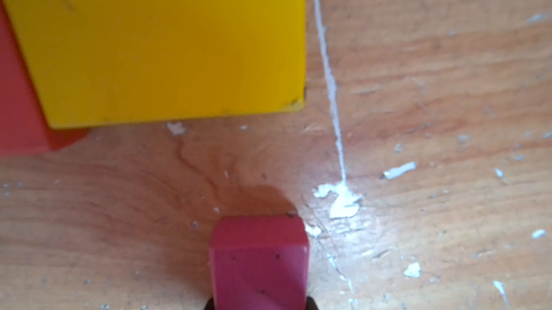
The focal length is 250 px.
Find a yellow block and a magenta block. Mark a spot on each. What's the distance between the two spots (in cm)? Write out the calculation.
Yellow block: pixel (147, 39), depth ≈ 5.1 cm
Magenta block: pixel (257, 246), depth ≈ 7.1 cm
Offset across the image ≈ 5.1 cm
Depth offset = 7.1 − 5.1 = 2.0 cm
Distance = √(offset across the image² + depth offset²) = √(5.1² + 2.0²) = 5.5 cm
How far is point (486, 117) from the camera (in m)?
0.076
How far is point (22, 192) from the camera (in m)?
0.073
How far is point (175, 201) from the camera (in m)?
0.078
